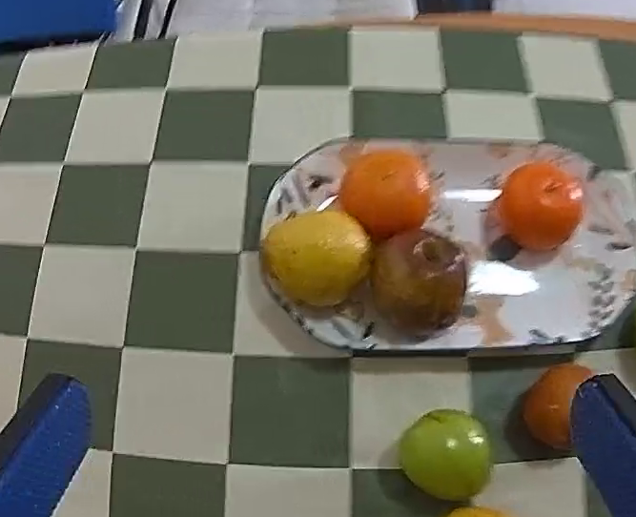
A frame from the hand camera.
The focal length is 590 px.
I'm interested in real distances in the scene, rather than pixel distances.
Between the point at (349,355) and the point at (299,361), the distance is 0.034 meters.
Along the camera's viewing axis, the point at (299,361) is 0.392 meters out.
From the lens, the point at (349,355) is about 0.393 meters away.
